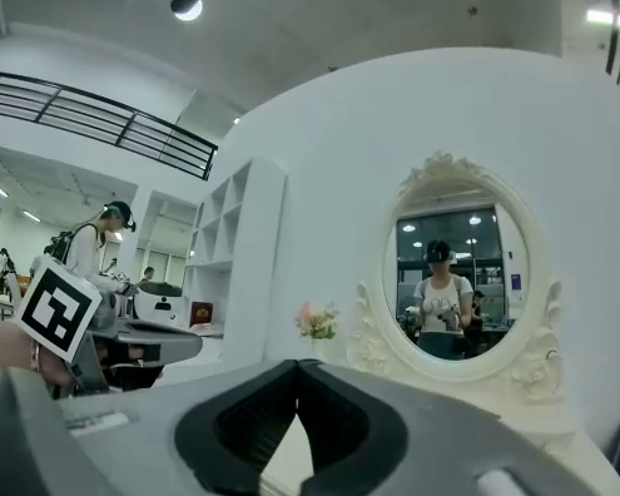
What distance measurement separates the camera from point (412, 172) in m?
0.638

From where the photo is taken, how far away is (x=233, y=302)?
2.874 ft

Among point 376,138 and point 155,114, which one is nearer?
point 376,138

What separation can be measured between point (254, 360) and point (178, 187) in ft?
10.350

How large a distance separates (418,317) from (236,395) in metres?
0.637

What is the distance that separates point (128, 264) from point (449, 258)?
3.371 metres

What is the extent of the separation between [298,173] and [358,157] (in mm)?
435

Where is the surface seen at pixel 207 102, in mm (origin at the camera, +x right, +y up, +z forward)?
(-2513, 3761, 3812)

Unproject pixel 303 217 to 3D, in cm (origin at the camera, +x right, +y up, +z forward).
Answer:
(-3.4, 17.1, 104.7)

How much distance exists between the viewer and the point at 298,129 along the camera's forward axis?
54.49 inches

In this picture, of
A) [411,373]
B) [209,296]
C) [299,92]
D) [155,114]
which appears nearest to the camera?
[411,373]

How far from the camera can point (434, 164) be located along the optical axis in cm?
58.8

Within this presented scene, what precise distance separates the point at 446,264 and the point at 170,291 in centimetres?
234.6

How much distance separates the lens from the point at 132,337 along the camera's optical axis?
0.125 metres

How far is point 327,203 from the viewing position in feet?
3.133

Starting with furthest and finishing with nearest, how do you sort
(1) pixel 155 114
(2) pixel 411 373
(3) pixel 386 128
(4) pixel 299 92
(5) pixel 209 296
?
(1) pixel 155 114 > (4) pixel 299 92 > (5) pixel 209 296 > (3) pixel 386 128 > (2) pixel 411 373

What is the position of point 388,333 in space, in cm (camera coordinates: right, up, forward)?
(25.6, -27.0, 54.9)

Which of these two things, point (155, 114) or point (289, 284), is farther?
point (155, 114)

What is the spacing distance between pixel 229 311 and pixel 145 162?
126.64 inches

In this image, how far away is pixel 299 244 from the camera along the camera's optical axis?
1007 mm

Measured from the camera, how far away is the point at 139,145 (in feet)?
7.913

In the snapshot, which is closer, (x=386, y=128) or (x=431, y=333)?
(x=431, y=333)

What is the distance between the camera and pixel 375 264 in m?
0.664
